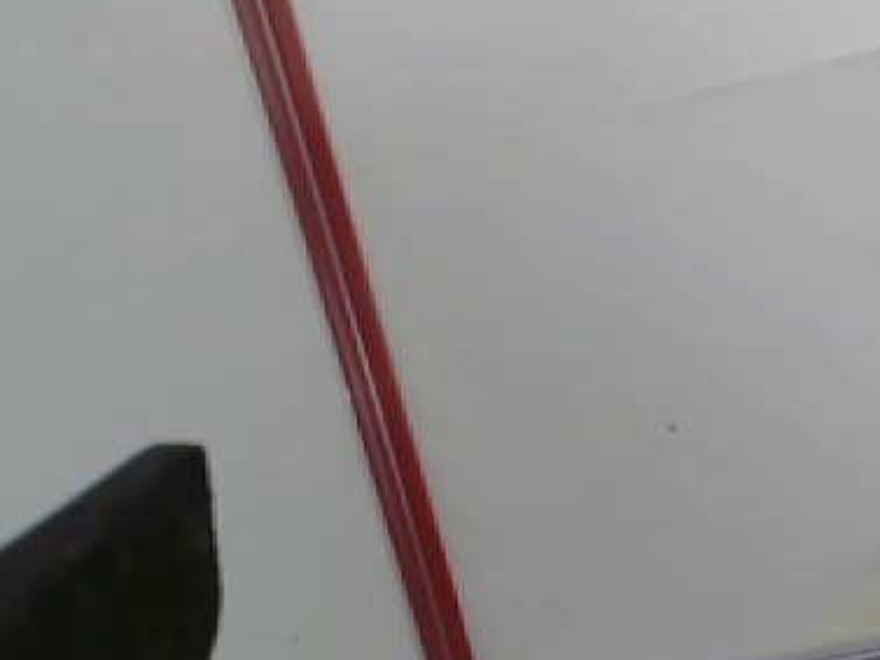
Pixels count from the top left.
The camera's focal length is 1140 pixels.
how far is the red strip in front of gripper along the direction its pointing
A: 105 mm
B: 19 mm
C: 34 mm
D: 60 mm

A

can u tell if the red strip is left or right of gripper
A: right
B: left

B

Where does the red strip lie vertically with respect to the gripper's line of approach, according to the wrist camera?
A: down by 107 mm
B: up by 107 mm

A

